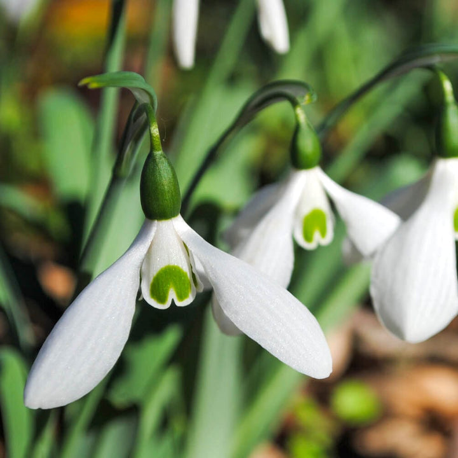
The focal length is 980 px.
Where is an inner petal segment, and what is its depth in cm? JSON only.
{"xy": [168, 270], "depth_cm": 12.3}
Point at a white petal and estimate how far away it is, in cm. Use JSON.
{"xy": [89, 333], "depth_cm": 11.5}
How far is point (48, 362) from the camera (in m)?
0.112
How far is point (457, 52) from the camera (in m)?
0.136
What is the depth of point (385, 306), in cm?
13.7
